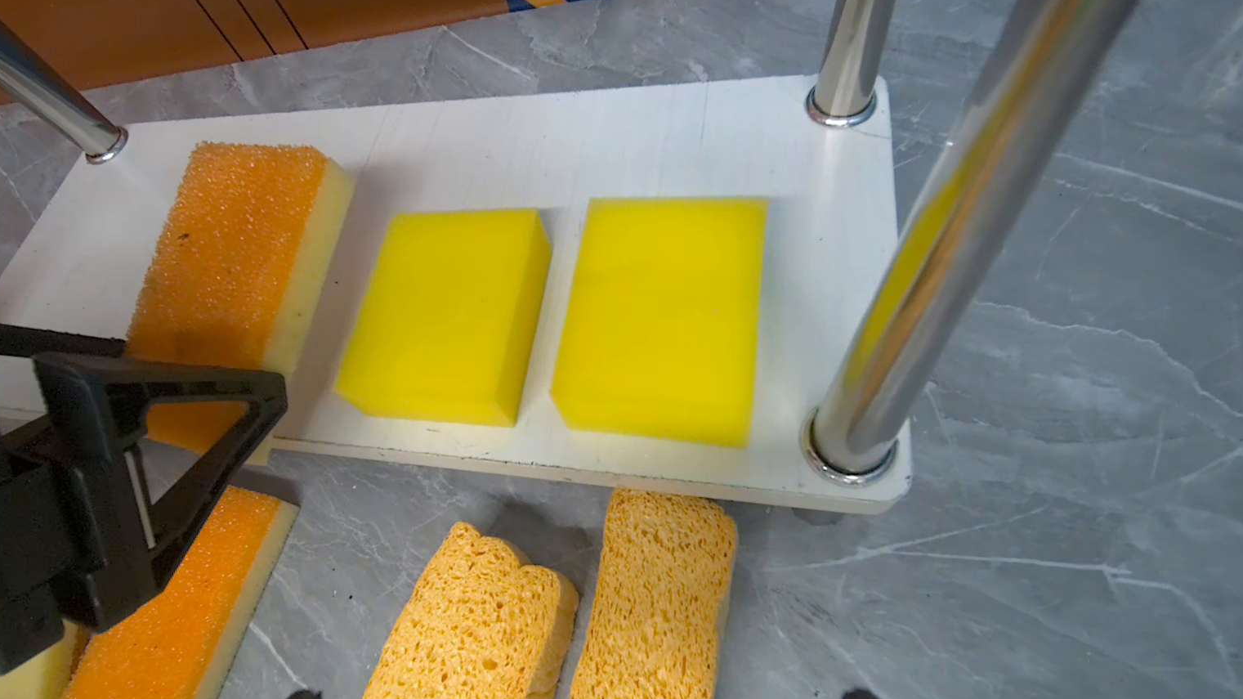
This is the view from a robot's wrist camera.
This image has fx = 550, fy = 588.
From the camera's view, which way should the orange-topped sponge near (232, 285) be slid if it is meant to get closer to the yellow sponge near (657, 360) sideways: left or right?
Answer: Right
If the image were rotated 180 degrees, which side of the yellow sponge near (657, 360) would the orange-topped sponge near (232, 285) be on, left or right?
Answer: Right
